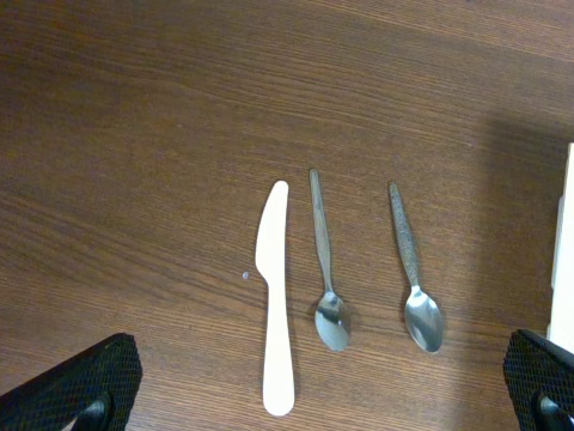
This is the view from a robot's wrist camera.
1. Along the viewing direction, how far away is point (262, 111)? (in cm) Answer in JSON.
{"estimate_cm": 33}
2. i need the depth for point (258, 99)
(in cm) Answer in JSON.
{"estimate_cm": 33}
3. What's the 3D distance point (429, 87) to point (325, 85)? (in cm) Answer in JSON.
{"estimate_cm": 9}
